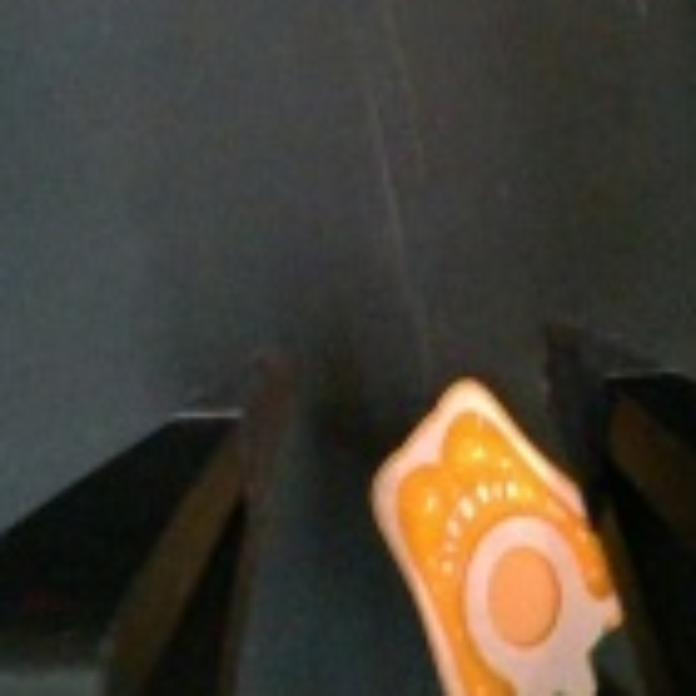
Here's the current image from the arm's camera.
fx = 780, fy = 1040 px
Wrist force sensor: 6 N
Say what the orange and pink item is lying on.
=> a dark surface
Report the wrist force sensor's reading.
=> 6 N
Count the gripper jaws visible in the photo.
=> two
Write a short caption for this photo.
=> A flat orange and pink item shaped like a slice of toast lies on a dark surface between black gripper jaws.
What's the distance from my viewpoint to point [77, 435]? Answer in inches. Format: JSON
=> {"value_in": 7.4}
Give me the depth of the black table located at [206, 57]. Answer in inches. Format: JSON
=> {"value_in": 7.2}
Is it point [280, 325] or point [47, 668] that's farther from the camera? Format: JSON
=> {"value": "point [280, 325]"}
